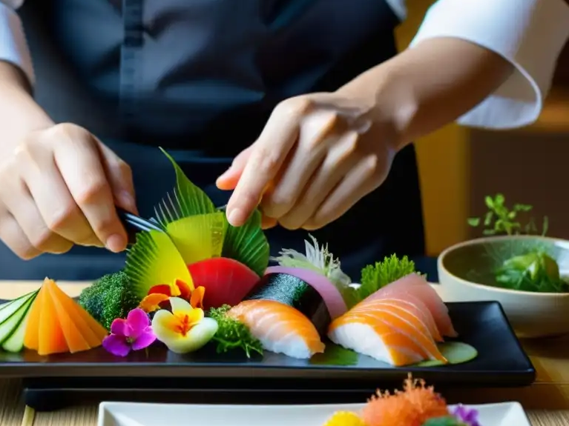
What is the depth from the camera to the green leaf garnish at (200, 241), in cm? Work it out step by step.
Edge pixels: (169, 236), (227, 222)
Actual span parallel to the image plane ≈ 7.7 cm
Span in pixels = √((227 - 169)² + (236 - 222)²) = 60 px
Focal length ≈ 1010 px
Depth = focal length × actual span / span in pixels = 1010 × 7.7 / 60 = 129.6 cm
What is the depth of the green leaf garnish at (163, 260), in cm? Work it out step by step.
Edge pixels: (137, 234), (148, 292)
Actual span parallel to the image plane ≈ 7.3 cm
Span in pixels = √((148 - 137)² + (292 - 234)²) = 59 px
Depth = focal length × actual span / span in pixels = 1010 × 7.3 / 59 = 125.0 cm
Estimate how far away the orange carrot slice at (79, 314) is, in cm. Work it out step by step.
Edge pixels: (48, 280), (106, 335)
Actual span parallel to the image plane ≈ 9.0 cm
Span in pixels = √((106 - 48)² + (335 - 280)²) = 80 px
Depth = focal length × actual span / span in pixels = 1010 × 9.0 / 80 = 113.6 cm
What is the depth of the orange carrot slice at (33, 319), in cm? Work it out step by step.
Edge pixels: (42, 287), (36, 350)
Actual span parallel to the image plane ≈ 7.1 cm
Span in pixels = √((42 - 36)² + (350 - 287)²) = 63 px
Depth = focal length × actual span / span in pixels = 1010 × 7.1 / 63 = 113.8 cm
